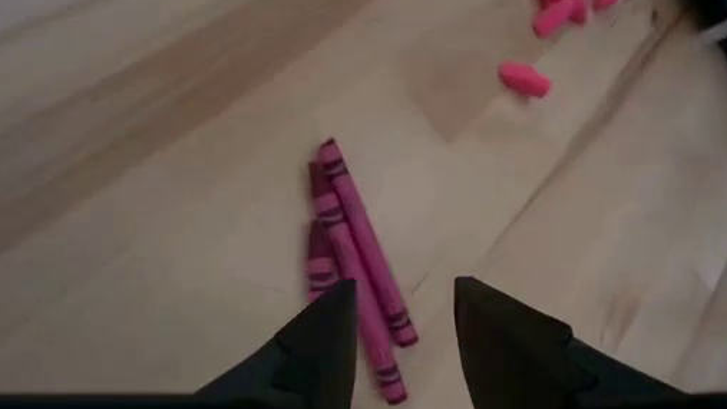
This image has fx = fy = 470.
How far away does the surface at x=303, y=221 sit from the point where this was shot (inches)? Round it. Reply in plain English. Looks like 7 inches.
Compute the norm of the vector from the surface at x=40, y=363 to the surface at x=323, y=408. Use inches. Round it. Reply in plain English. roughly 4 inches
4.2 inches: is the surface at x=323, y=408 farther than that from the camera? No.
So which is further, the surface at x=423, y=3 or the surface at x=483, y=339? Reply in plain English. That would be the surface at x=423, y=3.
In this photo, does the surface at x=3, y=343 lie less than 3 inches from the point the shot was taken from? No.
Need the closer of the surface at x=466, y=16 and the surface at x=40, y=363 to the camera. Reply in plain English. The surface at x=40, y=363 is nearer.
